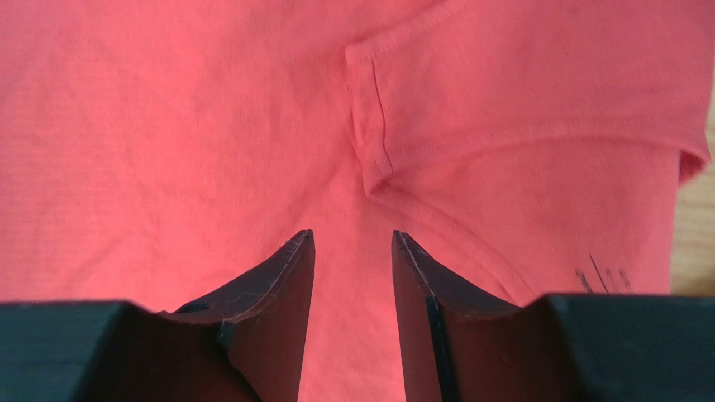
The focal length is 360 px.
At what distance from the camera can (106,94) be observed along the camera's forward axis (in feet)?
0.66

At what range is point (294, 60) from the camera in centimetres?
19.4

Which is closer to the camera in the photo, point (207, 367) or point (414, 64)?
point (207, 367)

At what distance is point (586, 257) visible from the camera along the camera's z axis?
206 mm

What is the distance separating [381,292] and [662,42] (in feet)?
0.65

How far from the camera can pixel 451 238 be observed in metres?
0.21

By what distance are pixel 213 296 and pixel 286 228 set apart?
0.13 m

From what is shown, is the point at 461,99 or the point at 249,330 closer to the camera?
the point at 249,330

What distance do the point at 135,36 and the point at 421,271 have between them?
0.20 m

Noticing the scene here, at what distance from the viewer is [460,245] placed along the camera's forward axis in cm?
20.9

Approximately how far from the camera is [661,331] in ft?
0.10

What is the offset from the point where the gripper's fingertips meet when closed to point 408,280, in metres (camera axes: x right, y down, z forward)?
(0.016, 0.005, -0.050)

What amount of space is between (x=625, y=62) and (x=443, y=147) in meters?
0.10

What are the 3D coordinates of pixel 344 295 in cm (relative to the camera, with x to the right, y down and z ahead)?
(-0.5, 5.8, 21.9)

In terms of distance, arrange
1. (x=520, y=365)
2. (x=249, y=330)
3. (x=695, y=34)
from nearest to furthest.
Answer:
1. (x=520, y=365)
2. (x=249, y=330)
3. (x=695, y=34)

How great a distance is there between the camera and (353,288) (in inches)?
8.56

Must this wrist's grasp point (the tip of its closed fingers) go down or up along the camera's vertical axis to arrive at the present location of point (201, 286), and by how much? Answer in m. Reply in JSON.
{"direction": "down", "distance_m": 0.037}

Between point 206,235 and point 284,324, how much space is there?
0.475 feet

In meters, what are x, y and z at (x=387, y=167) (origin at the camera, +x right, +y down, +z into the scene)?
(0.020, -0.018, 0.202)

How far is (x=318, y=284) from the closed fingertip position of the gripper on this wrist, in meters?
0.08

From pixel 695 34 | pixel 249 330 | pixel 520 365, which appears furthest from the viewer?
pixel 695 34

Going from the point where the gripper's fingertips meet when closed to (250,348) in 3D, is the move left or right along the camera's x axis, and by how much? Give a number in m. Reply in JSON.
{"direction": "left", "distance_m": 0.017}

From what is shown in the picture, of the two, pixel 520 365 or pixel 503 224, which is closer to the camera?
pixel 520 365

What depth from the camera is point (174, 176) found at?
21.0cm

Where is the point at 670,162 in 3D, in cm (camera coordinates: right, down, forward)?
(17.3, -2.0, 19.4)

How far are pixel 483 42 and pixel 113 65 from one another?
0.20m

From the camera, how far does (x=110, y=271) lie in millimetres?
223
